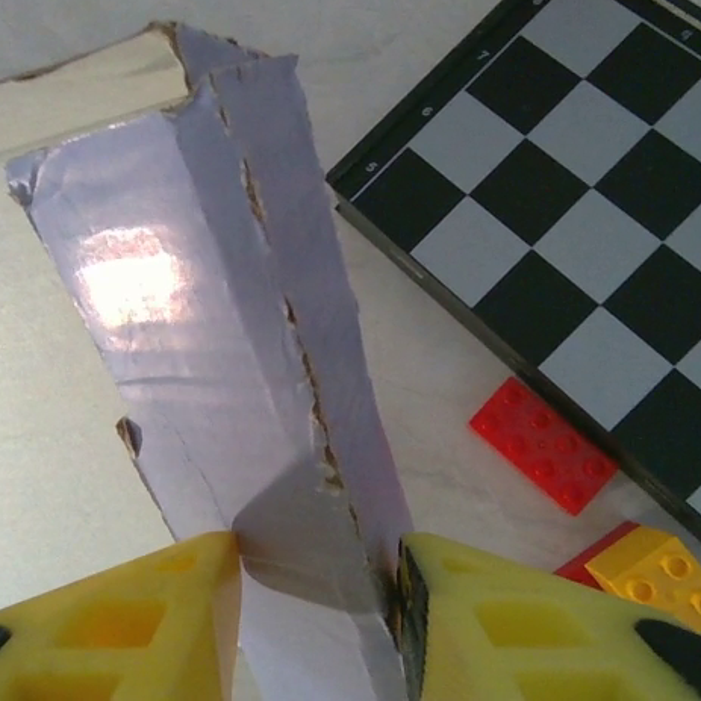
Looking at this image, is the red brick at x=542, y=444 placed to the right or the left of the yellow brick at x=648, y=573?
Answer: left
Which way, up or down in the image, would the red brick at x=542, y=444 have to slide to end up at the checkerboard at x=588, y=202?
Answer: up
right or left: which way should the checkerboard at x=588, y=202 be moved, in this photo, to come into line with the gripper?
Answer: left
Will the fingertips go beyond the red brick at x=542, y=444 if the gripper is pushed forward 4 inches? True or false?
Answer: false
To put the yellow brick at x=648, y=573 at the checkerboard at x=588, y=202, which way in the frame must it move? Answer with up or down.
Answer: up
